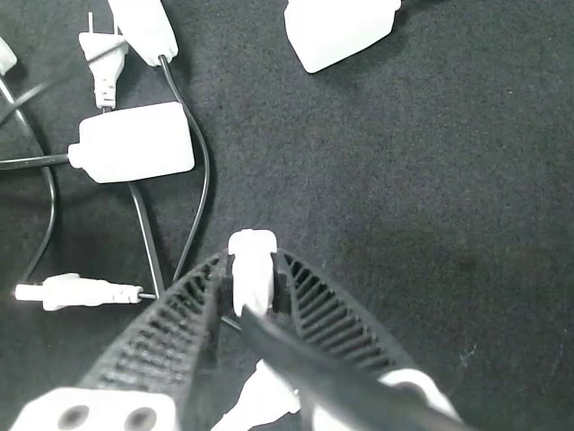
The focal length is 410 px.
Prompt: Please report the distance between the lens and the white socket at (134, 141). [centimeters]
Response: 19cm

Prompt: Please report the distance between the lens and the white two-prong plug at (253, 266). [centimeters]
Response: 12cm

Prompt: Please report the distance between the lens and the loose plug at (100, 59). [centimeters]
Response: 22cm

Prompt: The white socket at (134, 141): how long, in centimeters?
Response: 6cm

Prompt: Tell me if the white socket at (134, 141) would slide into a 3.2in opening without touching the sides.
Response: yes

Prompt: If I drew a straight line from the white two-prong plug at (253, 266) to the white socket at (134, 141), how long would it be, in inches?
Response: 4in

